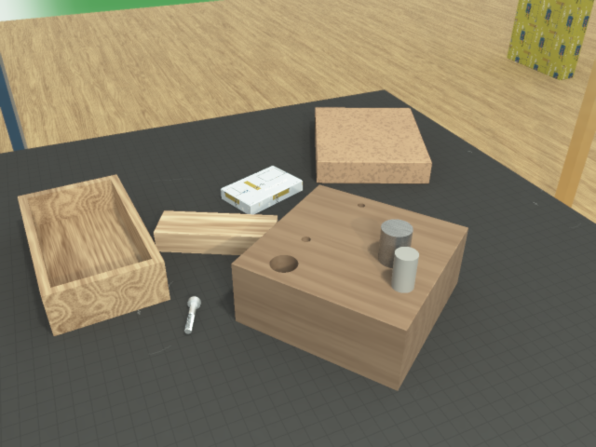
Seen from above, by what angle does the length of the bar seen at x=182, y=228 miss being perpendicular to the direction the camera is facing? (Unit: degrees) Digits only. 4
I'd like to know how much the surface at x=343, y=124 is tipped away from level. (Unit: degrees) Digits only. 0
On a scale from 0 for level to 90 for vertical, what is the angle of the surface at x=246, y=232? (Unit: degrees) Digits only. 2
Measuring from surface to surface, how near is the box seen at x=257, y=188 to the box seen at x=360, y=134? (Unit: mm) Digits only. 22
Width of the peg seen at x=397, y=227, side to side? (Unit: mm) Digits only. 21
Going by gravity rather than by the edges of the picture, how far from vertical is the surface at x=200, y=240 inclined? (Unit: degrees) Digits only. 0
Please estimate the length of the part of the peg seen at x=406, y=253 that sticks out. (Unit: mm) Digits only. 26
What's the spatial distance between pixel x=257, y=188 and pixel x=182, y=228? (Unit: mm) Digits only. 100
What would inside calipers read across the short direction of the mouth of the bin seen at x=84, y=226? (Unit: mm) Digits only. 71
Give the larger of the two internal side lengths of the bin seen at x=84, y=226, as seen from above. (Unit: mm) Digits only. 135
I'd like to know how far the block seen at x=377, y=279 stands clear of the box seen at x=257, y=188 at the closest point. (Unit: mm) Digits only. 66
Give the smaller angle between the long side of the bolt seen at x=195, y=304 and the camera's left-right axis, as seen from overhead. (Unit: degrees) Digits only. 90
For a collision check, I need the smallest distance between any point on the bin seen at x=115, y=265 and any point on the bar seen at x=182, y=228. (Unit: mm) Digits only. 8
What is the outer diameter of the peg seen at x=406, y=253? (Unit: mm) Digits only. 15
